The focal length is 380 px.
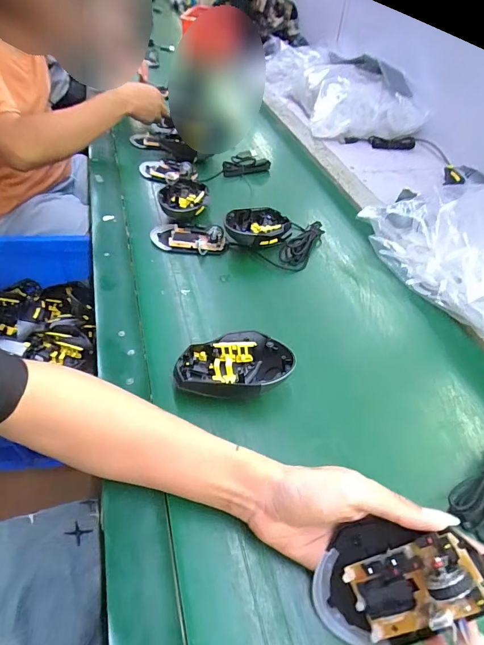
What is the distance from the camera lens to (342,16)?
3.466 ft

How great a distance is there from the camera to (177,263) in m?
0.533

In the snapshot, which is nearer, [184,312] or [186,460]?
[186,460]

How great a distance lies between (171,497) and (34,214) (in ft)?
2.623

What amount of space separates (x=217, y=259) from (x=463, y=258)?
0.329 meters

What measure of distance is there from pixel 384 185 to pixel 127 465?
2.287ft

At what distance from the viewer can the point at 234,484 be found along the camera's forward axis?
28.6cm

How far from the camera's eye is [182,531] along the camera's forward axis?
0.992 ft

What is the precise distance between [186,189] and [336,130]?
423 mm

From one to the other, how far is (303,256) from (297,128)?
1.572ft

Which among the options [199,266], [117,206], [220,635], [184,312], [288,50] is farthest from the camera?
[288,50]

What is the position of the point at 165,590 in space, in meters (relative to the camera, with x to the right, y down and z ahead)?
(-0.056, 0.197, 0.277)

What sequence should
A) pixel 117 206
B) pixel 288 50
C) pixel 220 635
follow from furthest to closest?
1. pixel 288 50
2. pixel 117 206
3. pixel 220 635

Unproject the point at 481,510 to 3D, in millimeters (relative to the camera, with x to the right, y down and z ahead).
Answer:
(201, 158, 317)

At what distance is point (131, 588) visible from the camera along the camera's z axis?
27.6 cm

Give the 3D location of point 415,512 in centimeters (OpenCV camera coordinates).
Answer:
(11.1, 12.2, 24.3)

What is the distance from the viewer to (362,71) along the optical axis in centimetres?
82.5

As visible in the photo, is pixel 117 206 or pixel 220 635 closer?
pixel 220 635

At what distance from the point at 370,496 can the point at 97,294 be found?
1.262ft

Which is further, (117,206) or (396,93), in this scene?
(396,93)

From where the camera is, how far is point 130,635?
25.7 cm

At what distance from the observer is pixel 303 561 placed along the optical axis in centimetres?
27.9

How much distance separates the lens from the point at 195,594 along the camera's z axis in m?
0.277
